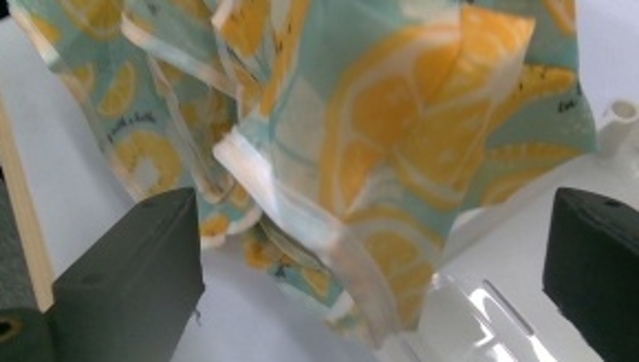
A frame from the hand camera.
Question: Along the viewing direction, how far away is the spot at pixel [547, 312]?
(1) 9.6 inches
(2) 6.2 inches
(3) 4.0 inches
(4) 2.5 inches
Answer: 1

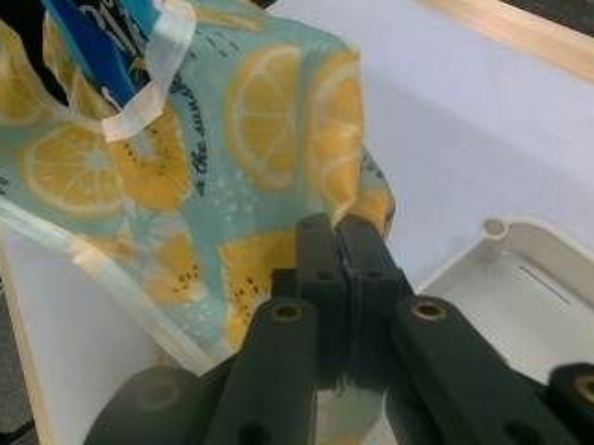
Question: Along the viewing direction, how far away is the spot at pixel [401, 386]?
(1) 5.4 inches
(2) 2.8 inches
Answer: 2

